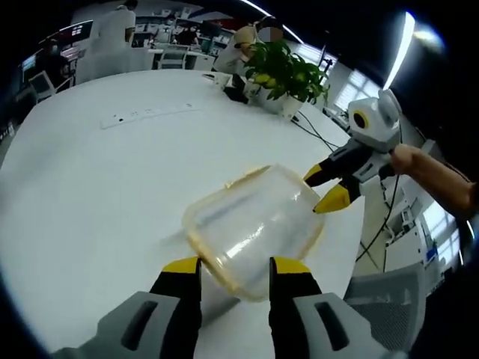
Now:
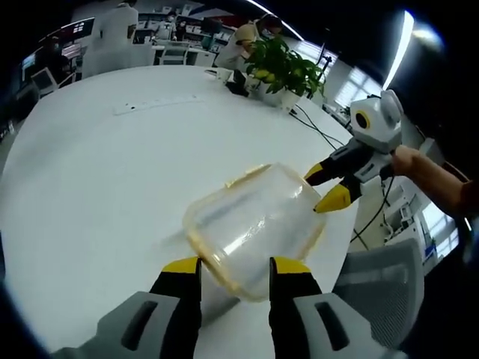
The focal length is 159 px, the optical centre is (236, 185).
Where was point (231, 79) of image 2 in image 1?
[230, 84]
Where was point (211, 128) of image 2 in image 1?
[205, 143]
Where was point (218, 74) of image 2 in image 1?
[215, 79]
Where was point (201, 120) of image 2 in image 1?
[195, 133]
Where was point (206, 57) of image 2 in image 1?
[206, 61]
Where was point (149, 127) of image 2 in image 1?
[136, 144]
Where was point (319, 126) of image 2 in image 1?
[322, 134]
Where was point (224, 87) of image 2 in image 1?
[222, 93]
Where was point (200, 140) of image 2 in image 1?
[192, 159]
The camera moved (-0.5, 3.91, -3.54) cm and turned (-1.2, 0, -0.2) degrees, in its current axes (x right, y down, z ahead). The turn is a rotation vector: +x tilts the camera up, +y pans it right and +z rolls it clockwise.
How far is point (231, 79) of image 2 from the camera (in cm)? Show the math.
Same point in image 1: (230, 84)
Lens distortion: too large to triangulate
Estimated depth ≈ 73.1 cm
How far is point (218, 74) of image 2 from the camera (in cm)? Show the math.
Same point in image 1: (215, 79)
Lens distortion: too large to triangulate
Estimated depth ≈ 59.3 cm
